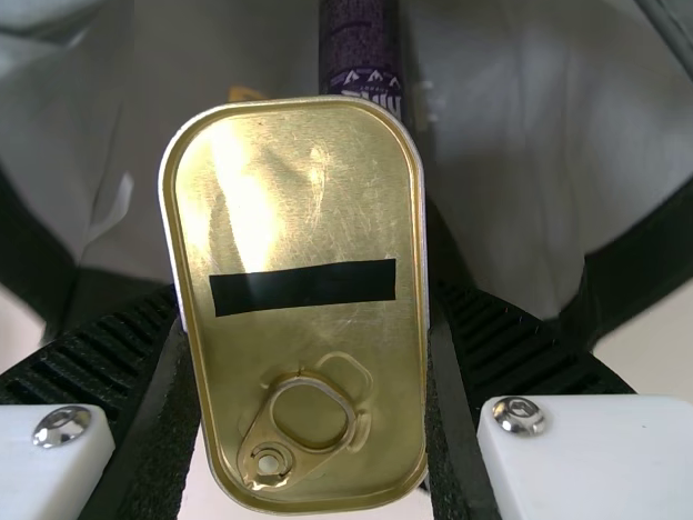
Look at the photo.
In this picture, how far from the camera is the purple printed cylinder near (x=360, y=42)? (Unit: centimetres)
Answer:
I'd say 26.5 cm.
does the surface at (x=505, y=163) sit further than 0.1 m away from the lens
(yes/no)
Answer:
yes
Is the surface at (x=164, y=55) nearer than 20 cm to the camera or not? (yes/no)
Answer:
no
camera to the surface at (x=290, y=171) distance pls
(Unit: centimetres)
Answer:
I'd estimate 9.3 cm.
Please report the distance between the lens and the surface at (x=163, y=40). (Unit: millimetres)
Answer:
It's about 333 mm away.
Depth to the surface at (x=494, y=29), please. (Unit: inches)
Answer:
About 12.5 in.
